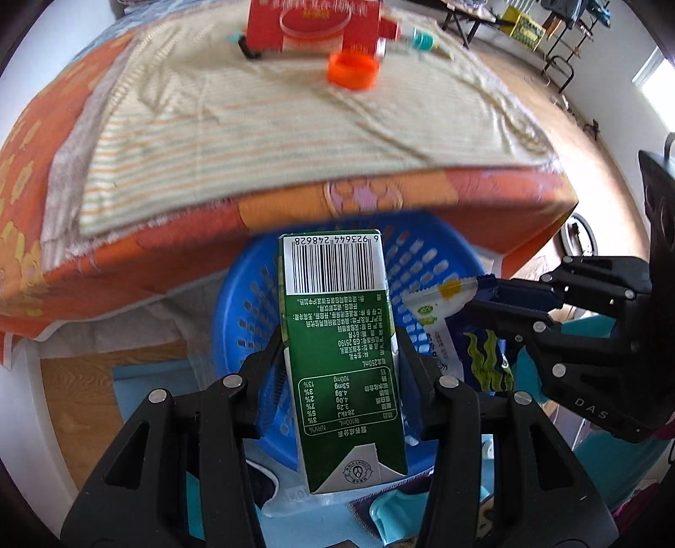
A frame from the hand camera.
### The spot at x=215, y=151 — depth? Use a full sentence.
In this image, the depth of the spot at x=215, y=151 is roughly 0.156 m.

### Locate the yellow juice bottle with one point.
I don't see any yellow juice bottle in this image.

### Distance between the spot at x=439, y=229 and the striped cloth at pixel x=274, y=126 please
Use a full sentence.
Going straight from the spot at x=439, y=229 to the striped cloth at pixel x=274, y=126 covers 0.172 m.

